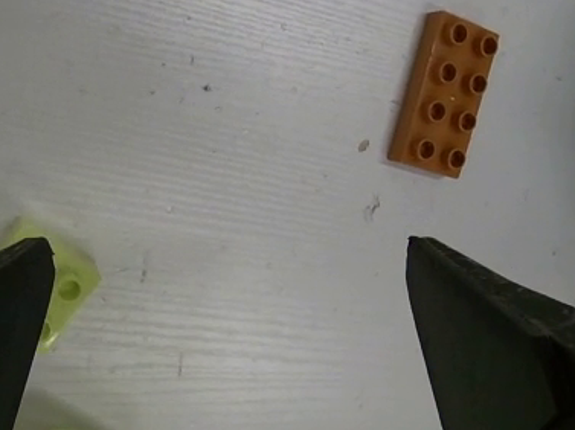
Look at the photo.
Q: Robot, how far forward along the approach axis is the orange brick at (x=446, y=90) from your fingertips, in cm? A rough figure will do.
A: 10 cm
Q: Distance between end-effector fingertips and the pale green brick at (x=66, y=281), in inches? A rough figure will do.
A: 3 in
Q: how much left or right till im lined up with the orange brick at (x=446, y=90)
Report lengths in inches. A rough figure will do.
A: Right: 3 in
